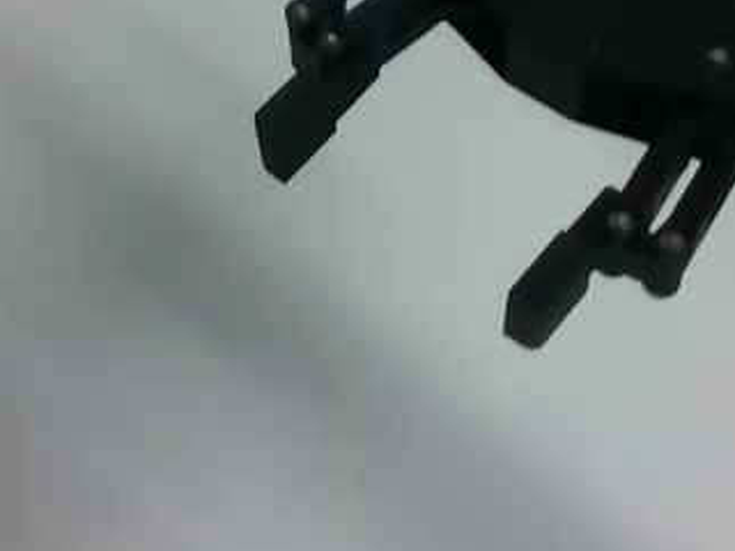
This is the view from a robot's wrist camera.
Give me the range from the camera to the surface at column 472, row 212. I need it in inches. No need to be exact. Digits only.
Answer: 19
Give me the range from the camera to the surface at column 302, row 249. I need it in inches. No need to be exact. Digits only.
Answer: 17
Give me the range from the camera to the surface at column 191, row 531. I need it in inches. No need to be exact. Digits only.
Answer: 13
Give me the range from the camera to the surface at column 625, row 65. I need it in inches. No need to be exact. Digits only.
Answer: 11
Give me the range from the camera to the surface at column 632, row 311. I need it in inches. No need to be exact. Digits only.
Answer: 20
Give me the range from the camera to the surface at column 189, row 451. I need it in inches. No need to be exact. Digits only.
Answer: 14
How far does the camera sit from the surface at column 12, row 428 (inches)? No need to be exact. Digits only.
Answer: 13
